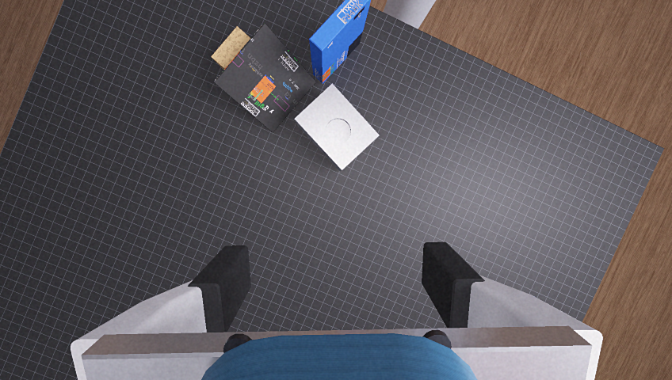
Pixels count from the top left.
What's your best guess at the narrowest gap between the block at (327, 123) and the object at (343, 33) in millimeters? 17
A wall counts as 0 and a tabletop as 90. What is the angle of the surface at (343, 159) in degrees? 90
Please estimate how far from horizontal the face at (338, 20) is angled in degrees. 0
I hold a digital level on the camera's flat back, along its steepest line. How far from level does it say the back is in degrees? 3
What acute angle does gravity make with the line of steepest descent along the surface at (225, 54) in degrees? 90
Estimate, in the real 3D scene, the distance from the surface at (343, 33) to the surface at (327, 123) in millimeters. 89
